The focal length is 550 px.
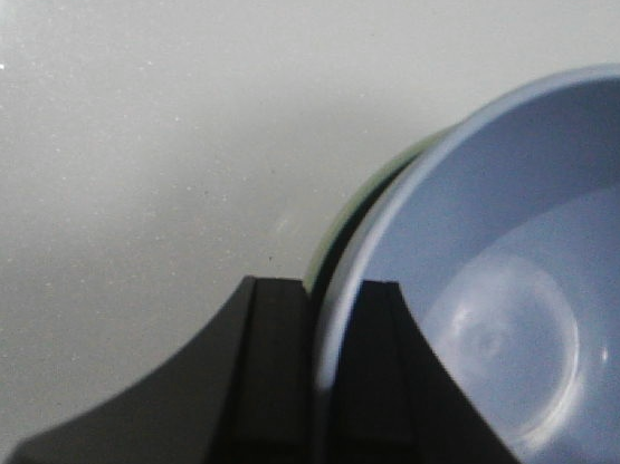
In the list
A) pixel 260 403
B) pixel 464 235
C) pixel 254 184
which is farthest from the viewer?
pixel 254 184

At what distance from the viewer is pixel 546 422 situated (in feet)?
0.541

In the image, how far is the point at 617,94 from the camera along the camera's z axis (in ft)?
0.410

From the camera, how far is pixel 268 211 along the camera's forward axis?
0.179 m

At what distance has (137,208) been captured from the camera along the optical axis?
0.173m

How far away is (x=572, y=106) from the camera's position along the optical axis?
127 mm

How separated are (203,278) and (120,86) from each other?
6.6cm

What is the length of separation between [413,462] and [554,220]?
10.9cm

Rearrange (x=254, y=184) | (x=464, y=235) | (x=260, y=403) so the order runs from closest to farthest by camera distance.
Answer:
(x=260, y=403)
(x=464, y=235)
(x=254, y=184)

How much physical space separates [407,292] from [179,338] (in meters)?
0.073

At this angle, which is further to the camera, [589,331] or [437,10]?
[437,10]

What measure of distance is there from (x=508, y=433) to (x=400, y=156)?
0.293 ft

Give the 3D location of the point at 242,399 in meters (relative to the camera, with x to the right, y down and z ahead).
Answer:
(-0.010, 0.024, 0.080)

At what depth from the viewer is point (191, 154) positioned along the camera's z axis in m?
0.175

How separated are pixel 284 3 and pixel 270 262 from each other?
8.7 cm

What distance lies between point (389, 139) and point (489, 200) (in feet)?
0.164

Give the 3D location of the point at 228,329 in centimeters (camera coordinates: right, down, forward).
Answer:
(-1.4, 1.6, 9.4)

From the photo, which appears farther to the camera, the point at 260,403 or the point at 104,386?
the point at 104,386

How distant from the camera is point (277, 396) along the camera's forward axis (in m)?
0.081

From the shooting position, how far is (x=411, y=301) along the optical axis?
0.500 ft

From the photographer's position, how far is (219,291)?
0.177 metres

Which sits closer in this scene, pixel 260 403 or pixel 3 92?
pixel 260 403

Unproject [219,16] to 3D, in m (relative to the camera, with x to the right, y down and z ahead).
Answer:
(-0.030, -0.071, 0.177)
